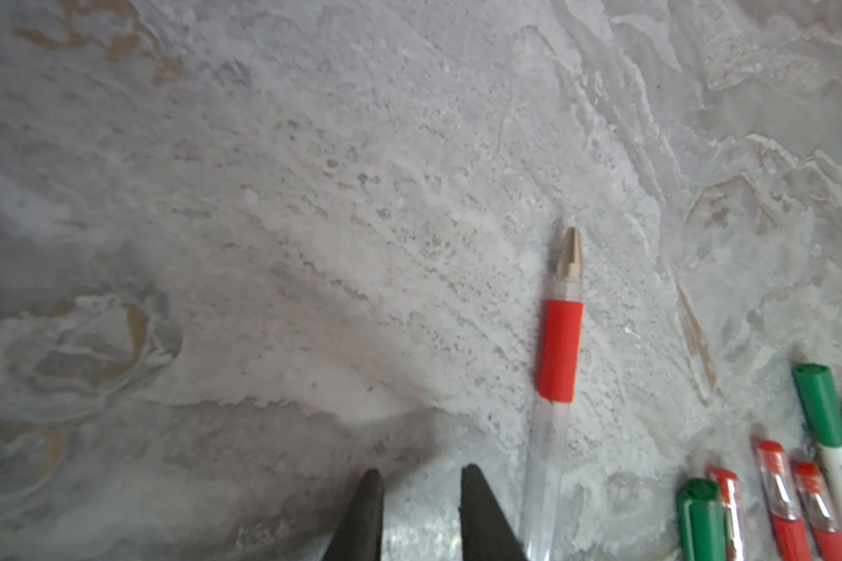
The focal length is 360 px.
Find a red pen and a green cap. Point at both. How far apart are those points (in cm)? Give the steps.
Red pen: at (779, 486), depth ≈ 16.3 cm
Green cap: at (814, 381), depth ≈ 16.7 cm
Offset across the image ≈ 4.8 cm
Depth offset = 16.7 - 16.3 = 0.4 cm
Total distance = √(offset across the image² + depth offset²) = √(4.8² + 0.4²) = 4.8 cm
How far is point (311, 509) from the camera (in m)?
0.09
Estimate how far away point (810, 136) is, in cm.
17.6
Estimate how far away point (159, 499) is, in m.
0.08
